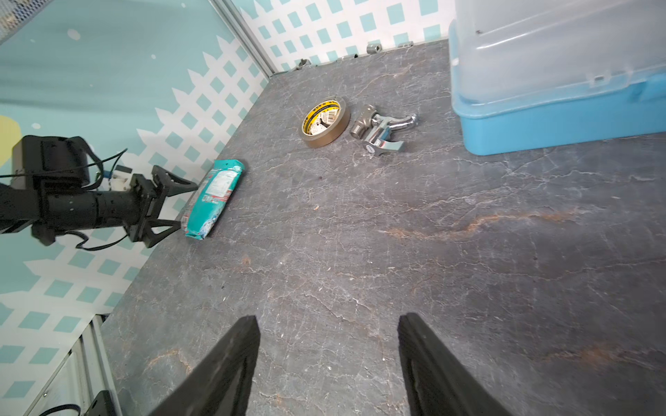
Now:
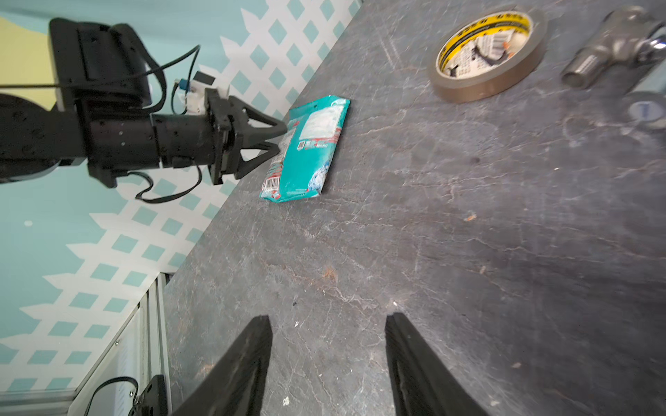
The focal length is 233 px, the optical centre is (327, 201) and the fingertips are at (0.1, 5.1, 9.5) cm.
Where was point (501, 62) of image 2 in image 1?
[329, 126]
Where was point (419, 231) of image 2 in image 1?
[294, 221]
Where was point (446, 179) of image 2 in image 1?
[307, 190]
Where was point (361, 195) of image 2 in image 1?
[264, 208]
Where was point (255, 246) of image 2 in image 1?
[191, 261]
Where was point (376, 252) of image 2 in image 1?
[272, 239]
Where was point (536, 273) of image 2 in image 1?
[338, 226]
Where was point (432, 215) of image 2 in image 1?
[300, 210]
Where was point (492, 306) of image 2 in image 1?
[322, 247]
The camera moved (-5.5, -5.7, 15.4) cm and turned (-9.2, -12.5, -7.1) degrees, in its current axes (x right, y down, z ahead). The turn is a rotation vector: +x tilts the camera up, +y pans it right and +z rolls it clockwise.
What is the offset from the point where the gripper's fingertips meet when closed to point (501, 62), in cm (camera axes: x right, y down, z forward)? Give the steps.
In image 1: (329, 126)
Lens distortion: small
Without the rotation = (329, 126) rotated by (9.2, 12.5, 7.1) degrees = (396, 83)
Parallax in x = 396 − 501 = -105 px
Pixels from centre = 396 − 327 = 69 px
Depth = (focal length × move right − pixels from centre × move ahead) / parallax = (233 × (-5.5) − 69 × 15.4) / (-105) = (-1281.5 − 1062.6) / (-105) = -2344.1 / (-105) = 22.3 cm
Right of the camera ≈ 16.7 cm
Down from the camera ≈ -12.4 cm
Offset = (right, down, depth) − fingertips = (16.7, -12.4, 22.3) − (0.1, 5.1, 9.5) = (16.6, -17.5, 12.8) cm
If I closed now, would that point be between the fingertips? no
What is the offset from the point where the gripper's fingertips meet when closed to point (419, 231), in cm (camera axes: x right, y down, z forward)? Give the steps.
In image 1: (294, 221)
Lens distortion: small
Without the rotation = (294, 221) rotated by (9.2, 12.5, 7.1) degrees = (345, 182)
Parallax in x = 345 − 419 = -74 px
Pixels from centre = 345 − 327 = 18 px
Depth = (focal length × move right − pixels from centre × move ahead) / parallax = (233 × (-5.5) − 18 × 15.4) / (-74) = (-1281.5 − 277.2) / (-74) = -1558.7 / (-74) = 21.1 cm
Right of the camera ≈ 8.3 cm
Down from the camera ≈ 2.5 cm
Offset = (right, down, depth) − fingertips = (8.3, 2.5, 21.1) − (0.1, 5.1, 9.5) = (8.2, -2.6, 11.6) cm
If I closed now, would that point be between the fingertips? no
